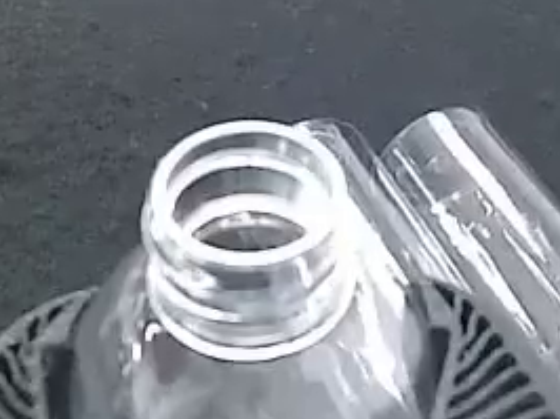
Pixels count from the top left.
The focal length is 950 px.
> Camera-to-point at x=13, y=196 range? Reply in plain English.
Somewhere near 27.3 cm.
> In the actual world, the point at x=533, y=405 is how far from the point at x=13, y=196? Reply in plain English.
That's roughly 20.1 cm.
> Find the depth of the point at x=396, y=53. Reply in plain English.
Estimated at 33.6 cm.
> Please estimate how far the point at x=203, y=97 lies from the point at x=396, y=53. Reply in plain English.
approx 7.4 cm
